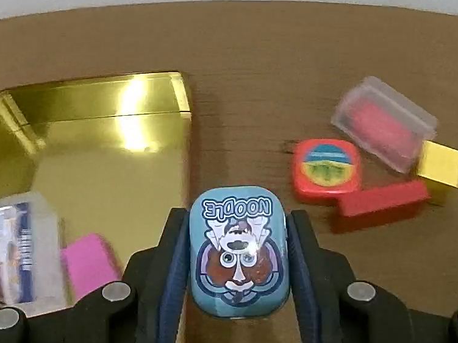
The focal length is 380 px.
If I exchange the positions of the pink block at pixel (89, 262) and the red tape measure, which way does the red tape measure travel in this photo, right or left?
Left

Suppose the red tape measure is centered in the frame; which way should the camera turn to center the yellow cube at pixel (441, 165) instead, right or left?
Right

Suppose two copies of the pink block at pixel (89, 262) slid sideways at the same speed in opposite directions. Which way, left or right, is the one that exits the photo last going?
Right

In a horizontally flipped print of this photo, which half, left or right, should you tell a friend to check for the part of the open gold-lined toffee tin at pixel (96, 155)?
Right

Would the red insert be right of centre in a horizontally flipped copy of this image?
No

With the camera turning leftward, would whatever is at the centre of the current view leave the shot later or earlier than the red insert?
Later

